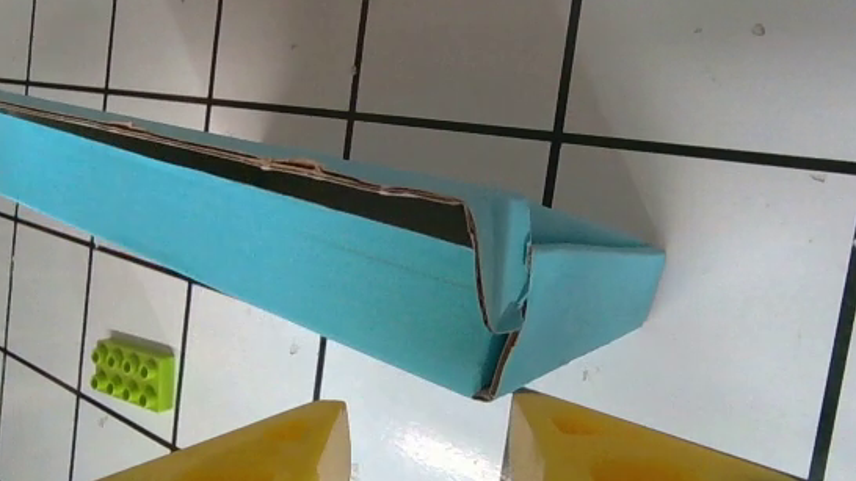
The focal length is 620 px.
What about the paper box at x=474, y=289, within 6.3 cm of the jaw tips?
=> Yes
Estimate how far from the lens the green brick is. Report lengths in centimeters.
=> 35.6 cm
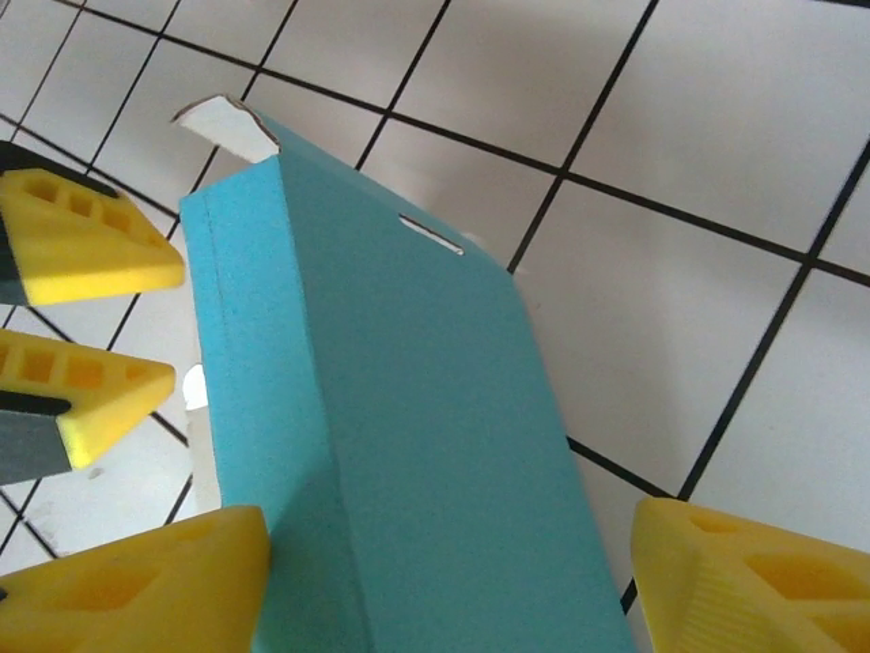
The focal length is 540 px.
What about the paper box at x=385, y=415, within 1.1 cm of the jaw tips?
=> No
